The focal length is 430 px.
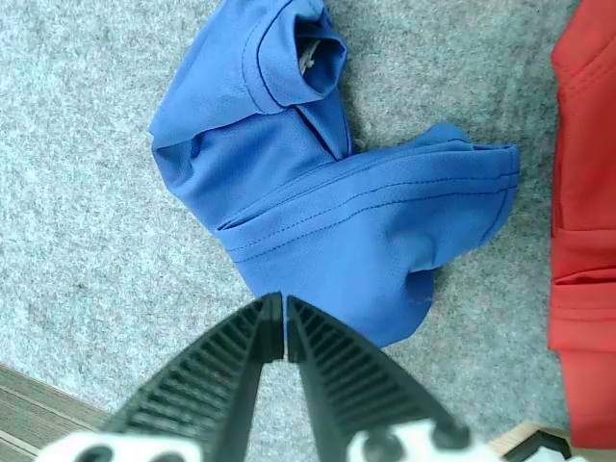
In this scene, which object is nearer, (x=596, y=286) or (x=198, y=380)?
(x=198, y=380)

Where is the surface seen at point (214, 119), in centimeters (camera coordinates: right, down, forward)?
(-4.0, -4.9, 19.2)

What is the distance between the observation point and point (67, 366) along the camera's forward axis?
0.294 m

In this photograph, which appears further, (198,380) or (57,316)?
(57,316)

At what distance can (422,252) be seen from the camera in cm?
17.7

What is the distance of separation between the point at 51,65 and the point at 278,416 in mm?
257

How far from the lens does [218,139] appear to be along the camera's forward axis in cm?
20.2

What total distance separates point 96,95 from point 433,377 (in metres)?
0.255

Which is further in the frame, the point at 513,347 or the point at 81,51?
the point at 81,51

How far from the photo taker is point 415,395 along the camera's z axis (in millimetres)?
88

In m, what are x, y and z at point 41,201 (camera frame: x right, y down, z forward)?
(-0.173, -0.020, 0.286)

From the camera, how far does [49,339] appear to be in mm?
296

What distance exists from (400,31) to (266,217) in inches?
4.47

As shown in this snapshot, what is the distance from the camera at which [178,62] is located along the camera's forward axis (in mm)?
249

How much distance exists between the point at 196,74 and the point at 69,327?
19.6 cm

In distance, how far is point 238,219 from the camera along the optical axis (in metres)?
0.211

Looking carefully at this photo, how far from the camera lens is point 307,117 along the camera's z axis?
200 mm
